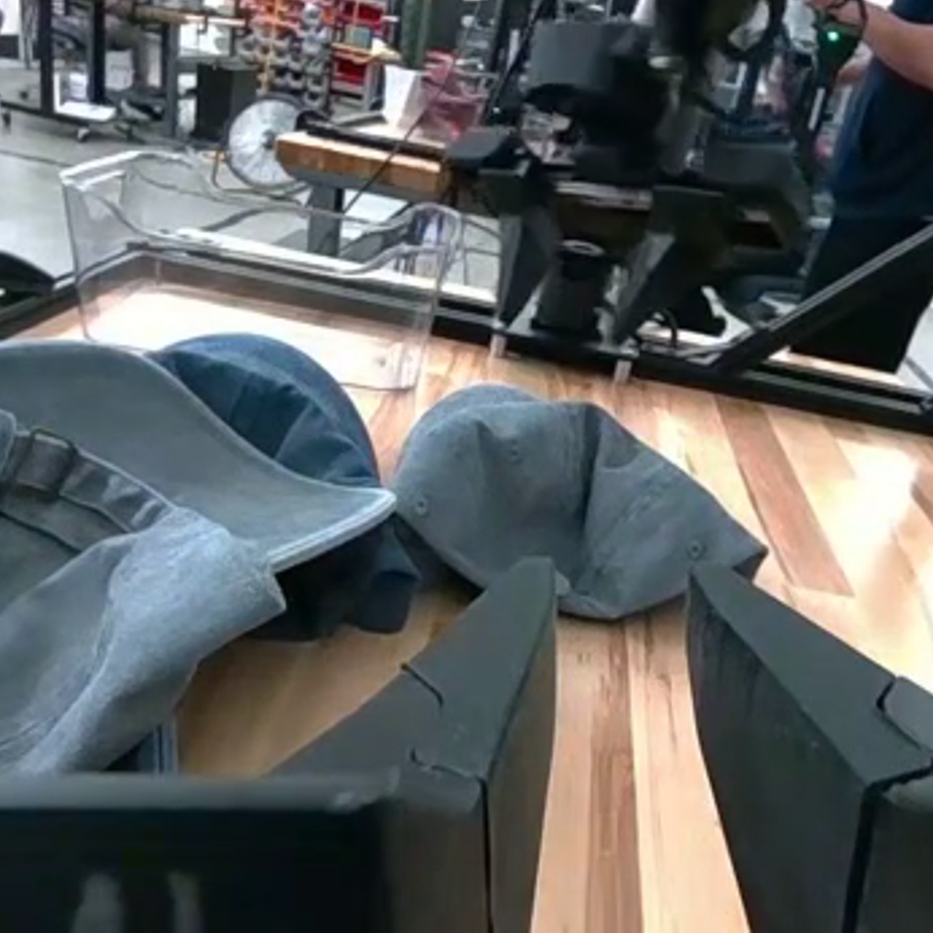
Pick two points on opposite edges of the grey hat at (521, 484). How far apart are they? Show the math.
Real size ≈ 14.5 cm
Opposite edges: (427, 413), (672, 599)
Size in pixels = √((672 − 427)² + (599 − 413)²) = 308 px
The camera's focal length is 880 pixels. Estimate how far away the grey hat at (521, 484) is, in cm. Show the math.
Depth = focal length × real size ÷ size in pixels = 880 × 14.5 ÷ 308 = 41.4 cm
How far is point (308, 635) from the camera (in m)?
0.362
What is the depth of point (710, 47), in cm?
43.6
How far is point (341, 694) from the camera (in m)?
0.335
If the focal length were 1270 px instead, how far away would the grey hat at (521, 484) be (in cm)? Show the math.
Depth = focal length × real size ÷ size in pixels = 1270 × 14.5 ÷ 308 = 59.8 cm
